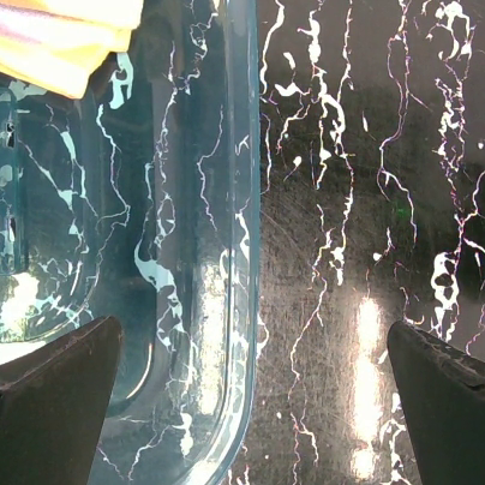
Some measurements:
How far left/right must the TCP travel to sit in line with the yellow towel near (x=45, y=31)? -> left 4.5 inches
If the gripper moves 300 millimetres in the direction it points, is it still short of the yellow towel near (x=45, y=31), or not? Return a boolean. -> false
